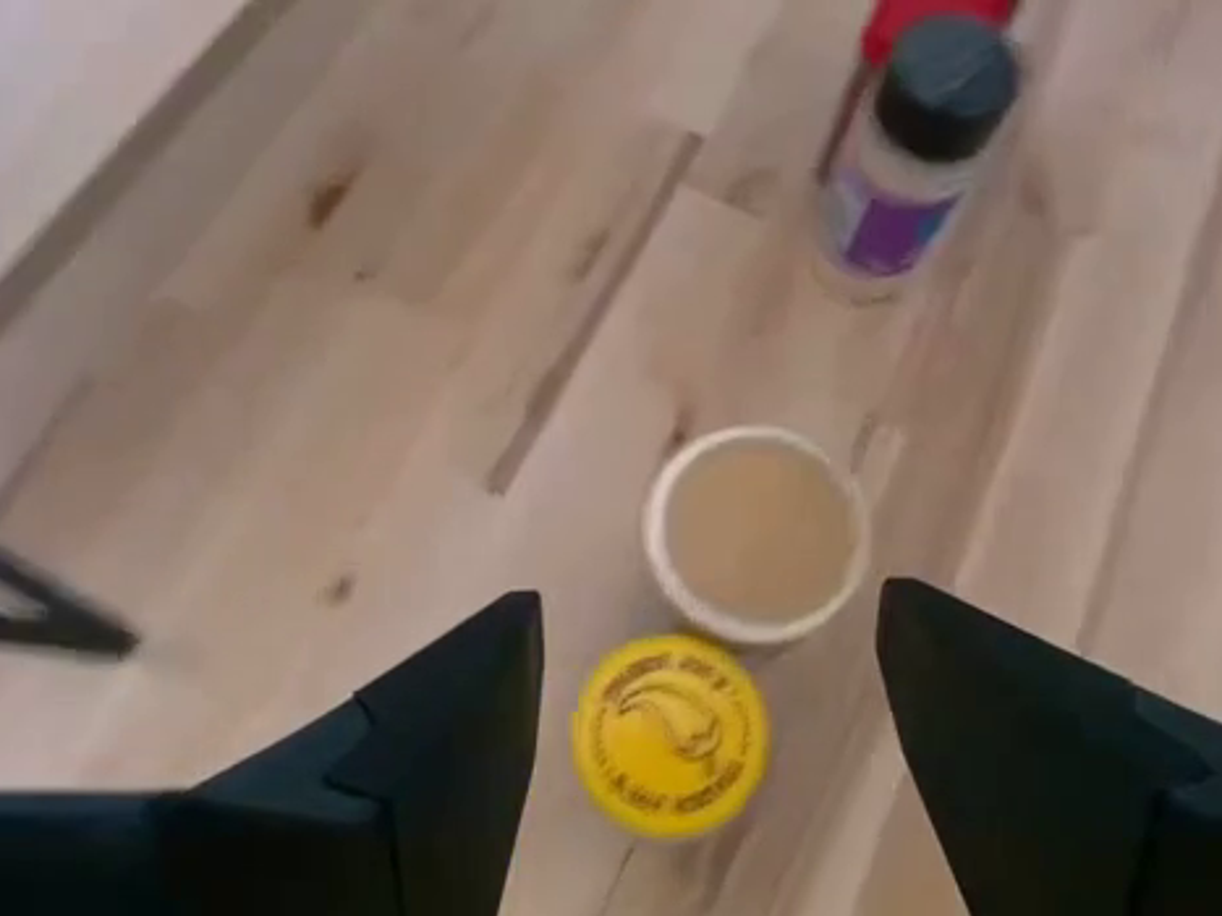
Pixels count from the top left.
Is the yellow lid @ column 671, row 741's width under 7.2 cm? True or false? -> True.
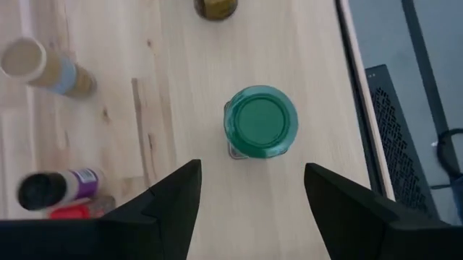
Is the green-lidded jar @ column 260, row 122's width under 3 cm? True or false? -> False.
